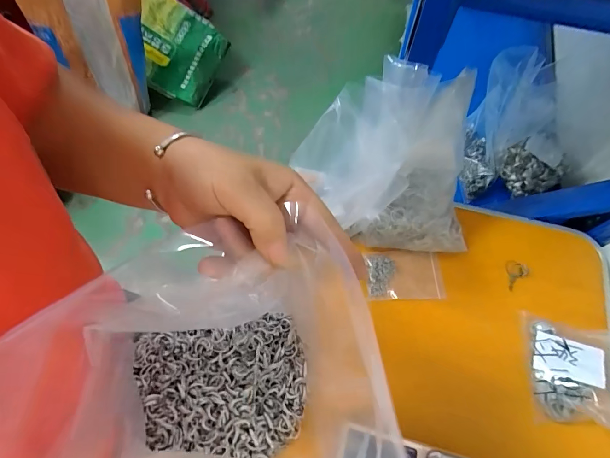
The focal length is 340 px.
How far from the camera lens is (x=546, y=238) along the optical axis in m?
0.542

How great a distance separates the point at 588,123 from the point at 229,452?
0.796 m

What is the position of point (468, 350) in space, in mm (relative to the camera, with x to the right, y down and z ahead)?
(239, 177, 494)

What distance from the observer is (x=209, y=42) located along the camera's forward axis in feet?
5.627

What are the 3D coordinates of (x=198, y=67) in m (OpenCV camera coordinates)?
(-0.557, -0.845, 1.763)

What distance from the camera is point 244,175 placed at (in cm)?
18.9

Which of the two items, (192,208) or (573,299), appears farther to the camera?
(573,299)

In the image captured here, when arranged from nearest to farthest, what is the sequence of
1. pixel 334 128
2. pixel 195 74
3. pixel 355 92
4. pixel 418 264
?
1. pixel 355 92
2. pixel 334 128
3. pixel 418 264
4. pixel 195 74

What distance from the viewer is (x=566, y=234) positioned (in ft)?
1.763

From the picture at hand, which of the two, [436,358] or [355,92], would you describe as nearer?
[355,92]

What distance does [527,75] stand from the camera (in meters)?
0.594

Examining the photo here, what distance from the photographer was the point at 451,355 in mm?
495

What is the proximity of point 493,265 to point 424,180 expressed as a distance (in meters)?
0.189

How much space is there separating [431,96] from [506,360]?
1.259 ft

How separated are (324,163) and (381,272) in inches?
7.56

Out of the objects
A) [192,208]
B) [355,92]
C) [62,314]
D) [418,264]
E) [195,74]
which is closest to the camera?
[62,314]

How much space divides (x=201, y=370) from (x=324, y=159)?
0.329 meters

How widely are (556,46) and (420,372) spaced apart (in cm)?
56.5

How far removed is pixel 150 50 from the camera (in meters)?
1.718

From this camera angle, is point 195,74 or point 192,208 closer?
point 192,208

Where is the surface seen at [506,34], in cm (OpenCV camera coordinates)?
(30.5, -29.4, 50.8)

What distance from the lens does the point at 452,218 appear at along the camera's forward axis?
0.517 metres

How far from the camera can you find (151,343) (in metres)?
0.431
